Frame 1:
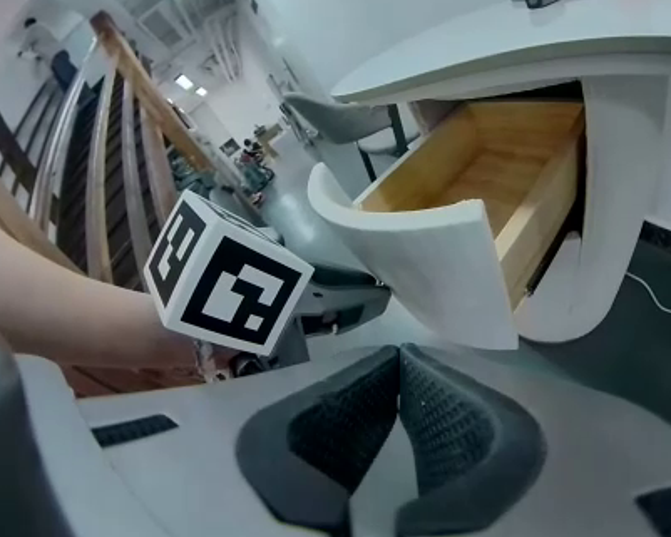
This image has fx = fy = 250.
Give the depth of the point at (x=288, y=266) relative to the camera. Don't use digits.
fourteen centimetres
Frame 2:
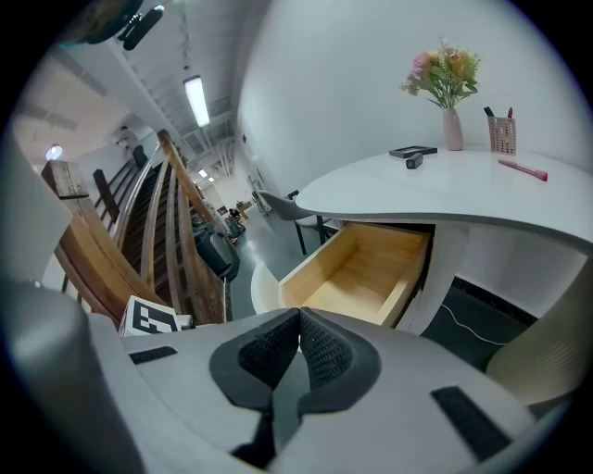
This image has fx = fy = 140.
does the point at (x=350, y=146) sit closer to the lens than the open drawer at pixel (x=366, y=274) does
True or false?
false
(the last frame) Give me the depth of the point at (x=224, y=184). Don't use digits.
three hundred ninety-seven centimetres
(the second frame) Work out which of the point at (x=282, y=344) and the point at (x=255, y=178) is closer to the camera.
the point at (x=282, y=344)
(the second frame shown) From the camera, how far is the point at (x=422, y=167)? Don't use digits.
twenty-three centimetres
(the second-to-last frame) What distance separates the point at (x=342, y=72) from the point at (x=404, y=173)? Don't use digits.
one hundred sixty-nine centimetres
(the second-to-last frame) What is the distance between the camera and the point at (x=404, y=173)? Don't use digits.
thirty-five centimetres
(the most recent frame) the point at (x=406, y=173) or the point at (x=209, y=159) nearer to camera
the point at (x=406, y=173)
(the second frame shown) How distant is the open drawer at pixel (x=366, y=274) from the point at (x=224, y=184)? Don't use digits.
four hundred seventy-four centimetres
